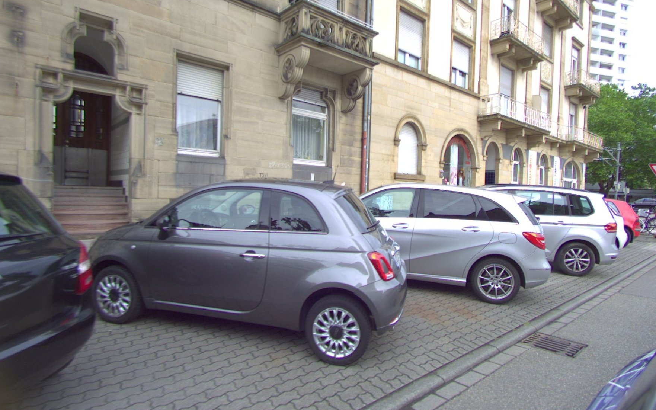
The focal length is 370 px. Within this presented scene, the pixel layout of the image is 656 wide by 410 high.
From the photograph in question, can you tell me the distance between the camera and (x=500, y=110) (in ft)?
51.8

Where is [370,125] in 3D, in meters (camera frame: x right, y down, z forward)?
(1.37, -2.50, 12.02)

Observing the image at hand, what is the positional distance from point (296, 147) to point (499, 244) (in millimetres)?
7207

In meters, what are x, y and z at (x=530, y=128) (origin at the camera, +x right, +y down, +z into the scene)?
(10.08, -3.69, 18.49)

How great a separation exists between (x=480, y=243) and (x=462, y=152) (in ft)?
45.2

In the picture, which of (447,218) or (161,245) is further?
(447,218)

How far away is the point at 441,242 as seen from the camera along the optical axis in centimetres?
525

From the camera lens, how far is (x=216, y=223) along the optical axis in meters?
3.73

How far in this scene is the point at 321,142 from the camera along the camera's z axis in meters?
11.5

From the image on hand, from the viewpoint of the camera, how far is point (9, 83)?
6177mm

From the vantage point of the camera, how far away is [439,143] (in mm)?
14563

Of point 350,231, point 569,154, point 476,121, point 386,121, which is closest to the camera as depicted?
point 350,231

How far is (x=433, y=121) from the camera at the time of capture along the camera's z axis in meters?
14.2

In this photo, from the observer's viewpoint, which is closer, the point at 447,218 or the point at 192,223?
the point at 192,223

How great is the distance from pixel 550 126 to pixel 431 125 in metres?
9.52

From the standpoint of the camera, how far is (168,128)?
25.9ft

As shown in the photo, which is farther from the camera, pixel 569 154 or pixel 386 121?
pixel 569 154

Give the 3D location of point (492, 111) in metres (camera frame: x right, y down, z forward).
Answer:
(7.12, -3.91, 16.05)

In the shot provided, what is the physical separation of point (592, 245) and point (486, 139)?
10.6 metres

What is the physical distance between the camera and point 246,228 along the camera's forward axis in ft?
11.1

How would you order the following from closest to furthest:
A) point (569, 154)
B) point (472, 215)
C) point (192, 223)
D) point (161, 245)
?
point (161, 245) < point (192, 223) < point (472, 215) < point (569, 154)

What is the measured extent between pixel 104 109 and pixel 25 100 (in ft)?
11.2

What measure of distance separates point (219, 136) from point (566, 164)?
76.9 feet
